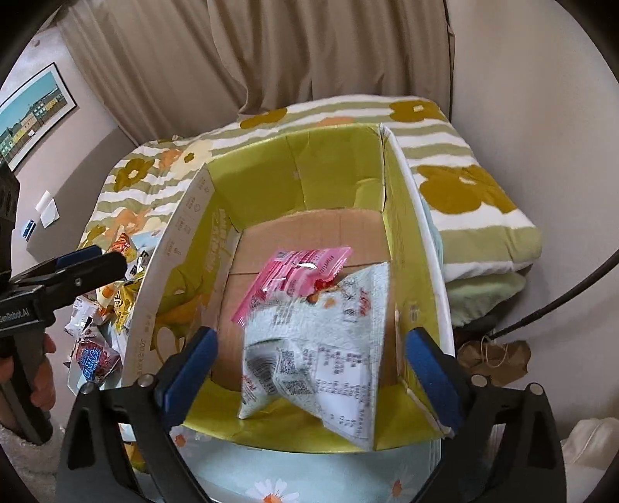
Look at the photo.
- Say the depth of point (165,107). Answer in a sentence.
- It's 45.2 in away.
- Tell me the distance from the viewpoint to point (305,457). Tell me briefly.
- Roughly 7.5 in from the viewpoint.
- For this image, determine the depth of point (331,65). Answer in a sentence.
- I'd estimate 36.1 in.
